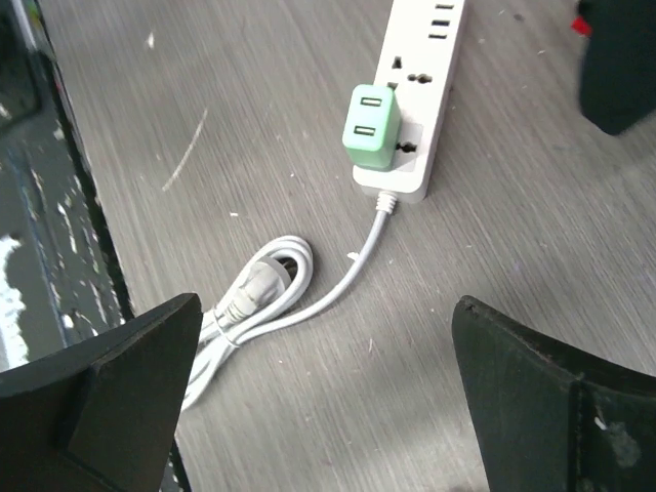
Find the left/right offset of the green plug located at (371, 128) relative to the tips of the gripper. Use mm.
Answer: right 27 millimeters
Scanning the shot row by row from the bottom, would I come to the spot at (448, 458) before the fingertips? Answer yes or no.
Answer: yes
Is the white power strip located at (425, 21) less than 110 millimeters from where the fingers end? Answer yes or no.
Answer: no
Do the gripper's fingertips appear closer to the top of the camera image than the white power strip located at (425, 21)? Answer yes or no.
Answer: no
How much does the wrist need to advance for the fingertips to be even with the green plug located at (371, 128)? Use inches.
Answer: 5.5 inches
